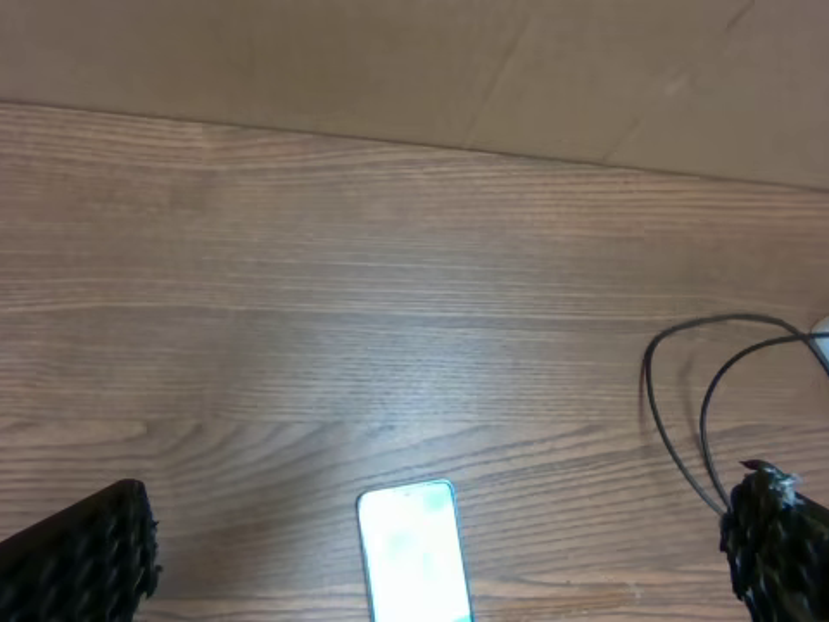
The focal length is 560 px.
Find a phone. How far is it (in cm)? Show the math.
Location: (417, 581)
Edges: (364, 562), (460, 549)
Size in the image = sqrt((460 - 364)^2 + (562 - 549)^2) = 97 px
Actual size ≈ 7.4 cm
Depth = focal length * actual size / size in the image = 560 * 7.4 / 97 = 42.7 cm
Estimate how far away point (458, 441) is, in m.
0.463
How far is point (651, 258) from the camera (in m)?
0.550
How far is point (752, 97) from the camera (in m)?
0.470
